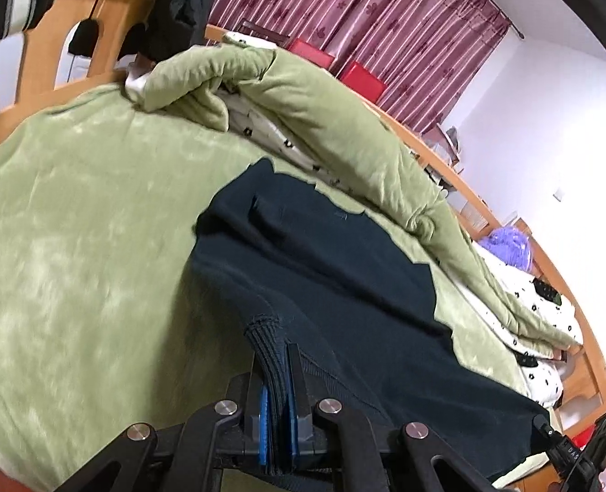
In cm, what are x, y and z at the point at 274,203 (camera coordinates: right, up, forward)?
(-5.0, 7.6, 48.9)

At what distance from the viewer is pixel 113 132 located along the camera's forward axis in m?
0.433

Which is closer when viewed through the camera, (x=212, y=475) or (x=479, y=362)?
(x=212, y=475)

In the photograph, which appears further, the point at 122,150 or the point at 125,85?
the point at 125,85

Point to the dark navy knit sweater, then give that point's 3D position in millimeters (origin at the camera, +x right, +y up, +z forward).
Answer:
(324,277), at (34, -50, 440)

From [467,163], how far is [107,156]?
257.3 centimetres

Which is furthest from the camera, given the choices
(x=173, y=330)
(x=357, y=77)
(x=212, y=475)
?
(x=357, y=77)

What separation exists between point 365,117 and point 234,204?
0.525 m

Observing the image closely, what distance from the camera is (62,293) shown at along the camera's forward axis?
196mm

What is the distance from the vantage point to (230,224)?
376mm

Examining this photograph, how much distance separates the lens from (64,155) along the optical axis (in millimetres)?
320

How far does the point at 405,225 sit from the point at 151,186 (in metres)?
0.741

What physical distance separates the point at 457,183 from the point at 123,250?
4.626 feet

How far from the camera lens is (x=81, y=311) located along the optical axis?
20.0 centimetres

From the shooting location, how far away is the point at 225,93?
66.5 cm

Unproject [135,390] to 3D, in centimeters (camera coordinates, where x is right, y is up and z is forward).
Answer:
(-14.0, -11.9, 18.3)

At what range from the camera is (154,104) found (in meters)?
0.547

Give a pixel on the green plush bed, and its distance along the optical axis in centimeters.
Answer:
(50, 255), 21.2 centimeters

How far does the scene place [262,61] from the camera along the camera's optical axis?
599 millimetres
